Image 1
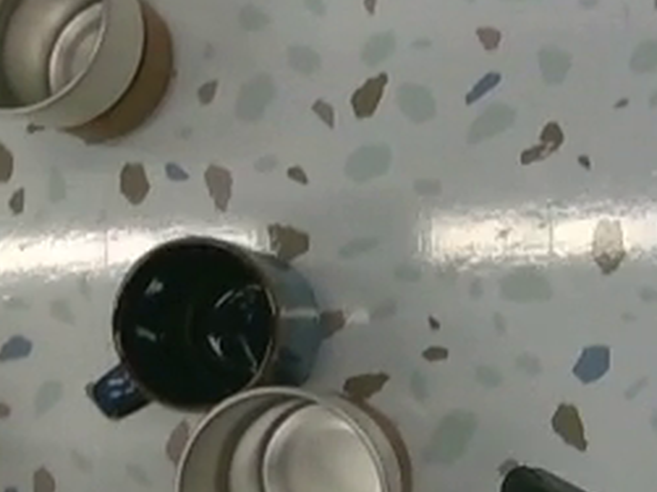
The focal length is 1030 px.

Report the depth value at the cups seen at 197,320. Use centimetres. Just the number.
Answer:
40.3
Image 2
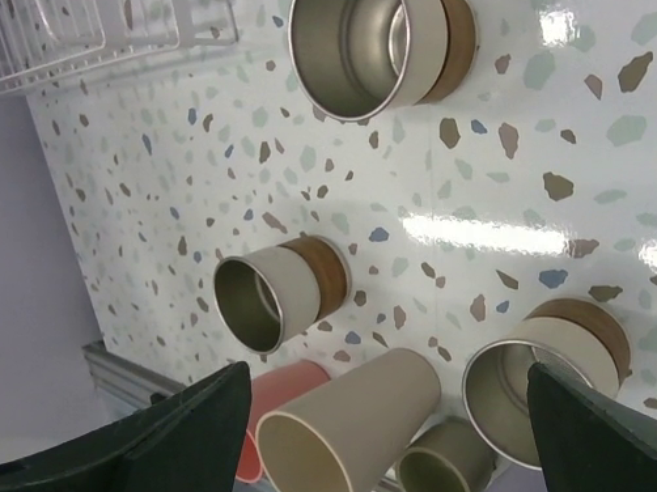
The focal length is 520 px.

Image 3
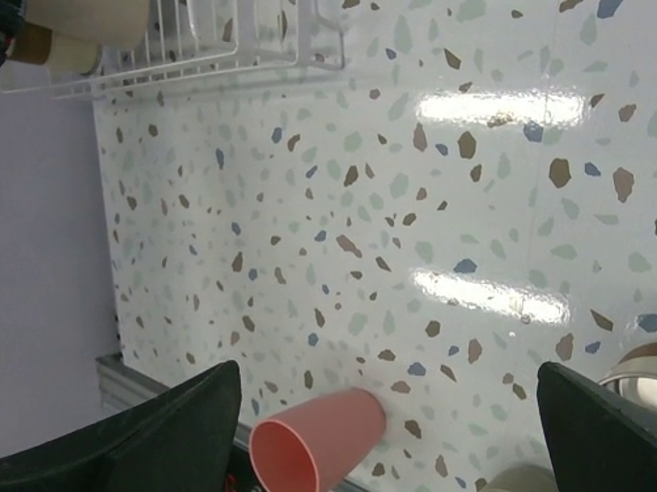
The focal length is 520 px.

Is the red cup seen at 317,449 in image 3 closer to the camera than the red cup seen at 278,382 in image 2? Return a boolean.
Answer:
True
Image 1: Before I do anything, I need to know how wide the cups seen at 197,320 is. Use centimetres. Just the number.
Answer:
6.2
